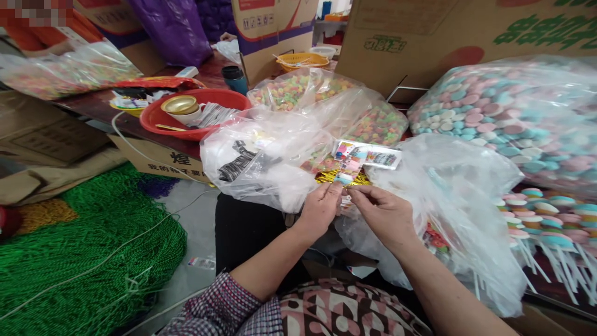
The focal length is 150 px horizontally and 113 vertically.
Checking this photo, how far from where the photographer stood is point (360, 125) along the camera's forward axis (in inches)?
17.78

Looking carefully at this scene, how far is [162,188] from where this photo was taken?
101.7 cm

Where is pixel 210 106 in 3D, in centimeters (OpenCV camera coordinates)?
(-28.3, -26.7, 47.7)

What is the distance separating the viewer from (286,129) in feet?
1.217

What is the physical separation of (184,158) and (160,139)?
21.5 cm

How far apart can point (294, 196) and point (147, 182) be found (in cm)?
121.1

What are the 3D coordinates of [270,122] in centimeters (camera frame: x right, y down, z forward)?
(-6.8, -15.5, 37.8)

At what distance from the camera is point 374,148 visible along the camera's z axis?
343mm

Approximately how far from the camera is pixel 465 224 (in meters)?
0.240

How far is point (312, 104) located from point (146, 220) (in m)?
1.225

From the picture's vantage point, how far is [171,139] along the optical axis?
468mm

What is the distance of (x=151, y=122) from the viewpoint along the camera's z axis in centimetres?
39.8

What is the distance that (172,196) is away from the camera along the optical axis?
1004 millimetres

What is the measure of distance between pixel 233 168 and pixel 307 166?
169 millimetres

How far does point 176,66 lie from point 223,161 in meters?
1.017

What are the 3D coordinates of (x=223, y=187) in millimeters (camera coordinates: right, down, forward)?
(-149, 51, 297)

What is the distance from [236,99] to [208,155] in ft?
0.990

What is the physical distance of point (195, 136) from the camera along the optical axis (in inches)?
15.13
